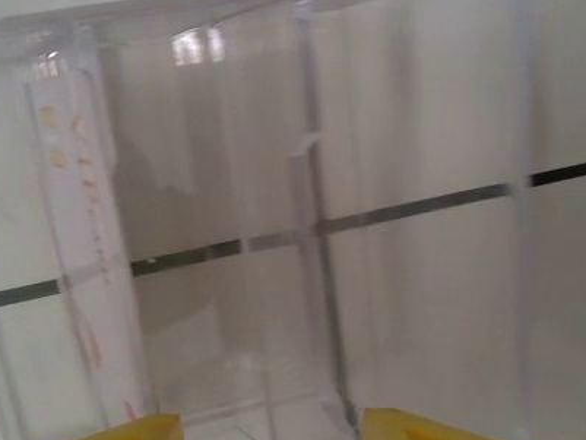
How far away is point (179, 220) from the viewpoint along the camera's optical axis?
0.482 ft

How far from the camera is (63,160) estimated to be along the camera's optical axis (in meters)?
0.14

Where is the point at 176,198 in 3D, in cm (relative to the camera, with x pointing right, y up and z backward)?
(-3.0, 0.6, -14.6)

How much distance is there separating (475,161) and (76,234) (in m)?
0.11

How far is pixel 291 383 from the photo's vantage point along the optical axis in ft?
0.55

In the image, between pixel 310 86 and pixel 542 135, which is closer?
pixel 310 86

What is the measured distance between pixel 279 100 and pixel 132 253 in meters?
0.05

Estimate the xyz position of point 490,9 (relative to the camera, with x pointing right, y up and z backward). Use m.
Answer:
(0.053, 0.056, -0.158)

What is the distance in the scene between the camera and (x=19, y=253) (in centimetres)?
13.7

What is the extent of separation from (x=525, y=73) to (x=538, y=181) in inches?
1.26

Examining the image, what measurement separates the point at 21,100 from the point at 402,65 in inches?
3.78

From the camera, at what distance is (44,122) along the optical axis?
133mm

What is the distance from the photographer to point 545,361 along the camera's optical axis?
191 mm

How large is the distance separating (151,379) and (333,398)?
0.06 metres

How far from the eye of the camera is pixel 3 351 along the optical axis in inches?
5.56

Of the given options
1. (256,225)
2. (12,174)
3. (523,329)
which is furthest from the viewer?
(523,329)

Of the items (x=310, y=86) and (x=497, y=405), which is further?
(x=497, y=405)

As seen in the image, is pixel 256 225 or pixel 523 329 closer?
pixel 256 225

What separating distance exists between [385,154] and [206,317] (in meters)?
0.07

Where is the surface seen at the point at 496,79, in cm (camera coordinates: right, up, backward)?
(5.6, 3.9, -16.3)

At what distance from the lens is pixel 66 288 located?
5.60 inches

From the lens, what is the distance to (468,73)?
6.32 inches

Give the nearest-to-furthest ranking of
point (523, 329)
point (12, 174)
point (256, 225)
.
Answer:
point (12, 174) < point (256, 225) < point (523, 329)
